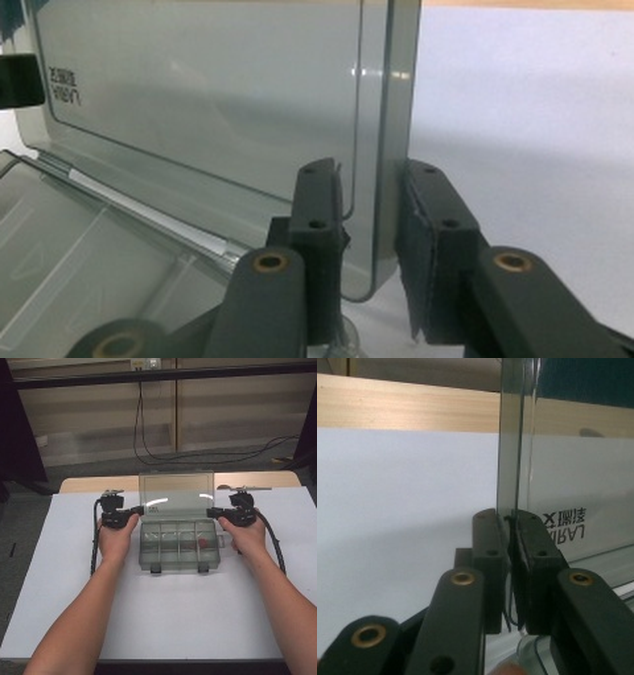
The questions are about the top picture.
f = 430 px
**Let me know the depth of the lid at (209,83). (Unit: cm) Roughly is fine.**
15 cm

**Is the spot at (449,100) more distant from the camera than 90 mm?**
yes

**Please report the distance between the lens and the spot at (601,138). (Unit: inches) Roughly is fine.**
5 in

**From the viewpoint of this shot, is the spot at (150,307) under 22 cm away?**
yes

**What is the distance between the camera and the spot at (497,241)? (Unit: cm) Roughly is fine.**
13 cm

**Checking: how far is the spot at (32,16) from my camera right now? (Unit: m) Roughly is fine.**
0.19 m

